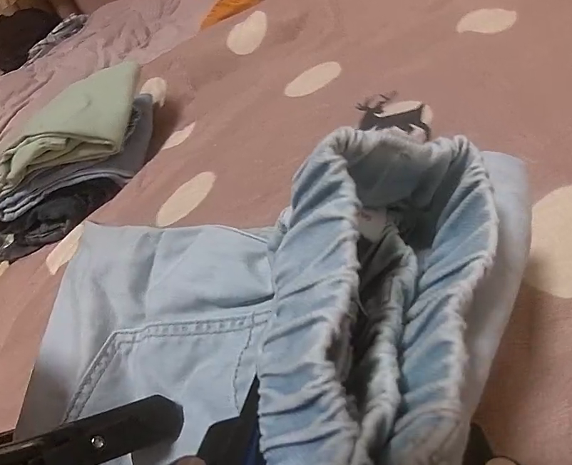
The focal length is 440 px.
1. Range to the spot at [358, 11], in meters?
0.484 meters, roughly.
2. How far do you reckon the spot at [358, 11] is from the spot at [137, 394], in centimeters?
approx 48.4 centimeters
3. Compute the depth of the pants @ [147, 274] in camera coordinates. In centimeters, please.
20.9 centimeters.
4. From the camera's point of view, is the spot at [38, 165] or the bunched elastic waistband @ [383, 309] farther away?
That's the spot at [38, 165].
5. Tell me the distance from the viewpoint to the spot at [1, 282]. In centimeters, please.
Roughly 51.6 centimeters from the viewpoint.
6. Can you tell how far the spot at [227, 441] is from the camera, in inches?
Roughly 3.4 inches from the viewpoint.
